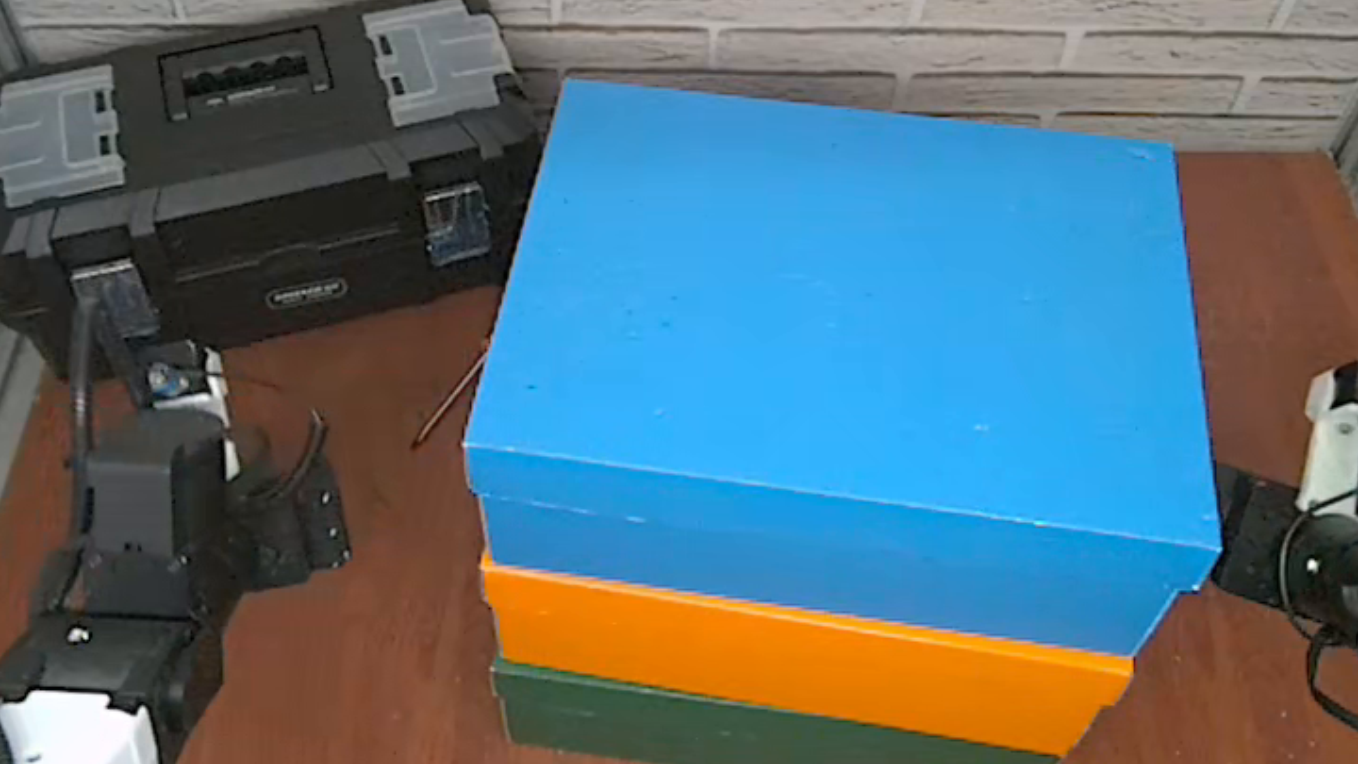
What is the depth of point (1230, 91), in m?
1.226
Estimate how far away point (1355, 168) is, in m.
1.244
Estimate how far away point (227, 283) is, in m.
1.007
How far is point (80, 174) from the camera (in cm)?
96.3
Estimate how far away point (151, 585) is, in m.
0.641
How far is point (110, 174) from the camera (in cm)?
96.9
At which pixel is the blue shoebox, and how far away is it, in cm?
(678, 410), 63.3 cm
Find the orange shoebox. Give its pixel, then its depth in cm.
(851, 668), 68.2 cm
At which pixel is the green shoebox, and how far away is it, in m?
(551, 712), 0.813 m
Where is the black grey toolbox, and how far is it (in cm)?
(408, 127), 100.2 cm
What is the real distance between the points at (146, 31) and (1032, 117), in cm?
78.7
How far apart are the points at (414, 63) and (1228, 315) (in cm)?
69.1
